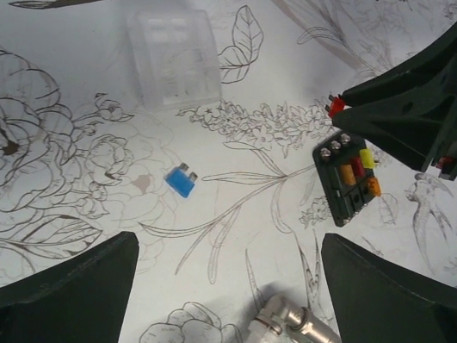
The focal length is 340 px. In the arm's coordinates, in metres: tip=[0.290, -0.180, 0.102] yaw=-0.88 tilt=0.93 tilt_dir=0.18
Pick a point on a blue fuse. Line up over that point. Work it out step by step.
Blue fuse: pixel (182, 182)
Where the gripper would land: (145, 212)
Error right in the image ≈ 0.025 m
Error up in the image ≈ 0.019 m
Image right, in the arm's axes = (cos(yaw), sin(yaw)) = (cos(-0.88), sin(-0.88)) = (0.637, -0.771)
Image up, in the arm's axes = (-sin(yaw), cos(yaw)) = (0.771, 0.637)
Move = error right * image right + error up * image up = 0.025 * (0.637, -0.771) + 0.019 * (0.771, 0.637) = (0.031, -0.007) m
Goal = tip + move = (0.290, -0.180) + (0.031, -0.007) = (0.321, -0.187) m
Length of the move = sqrt(0.031^2 + (-0.007)^2) = 0.032 m
Already lined up (within 0.02 m)? 0.032 >= 0.02, so no
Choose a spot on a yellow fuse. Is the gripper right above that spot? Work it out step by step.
Yellow fuse: pixel (367, 158)
Where the gripper would land: (145, 212)
Error right in the image ≈ 0.201 m
Error up in the image ≈ 0.038 m
Image right, in the arm's axes = (cos(yaw), sin(yaw)) = (cos(-0.88), sin(-0.88)) = (0.637, -0.771)
Image up, in the arm's axes = (-sin(yaw), cos(yaw)) = (0.771, 0.637)
Move = error right * image right + error up * image up = 0.201 * (0.637, -0.771) + 0.038 * (0.771, 0.637) = (0.157, -0.131) m
Goal = tip + move = (0.290, -0.180) + (0.157, -0.131) = (0.447, -0.311) m
Length of the move = sqrt(0.157^2 + (-0.131)^2) = 0.204 m
Lined up (within 0.02 m)? 0.204 >= 0.02, so no
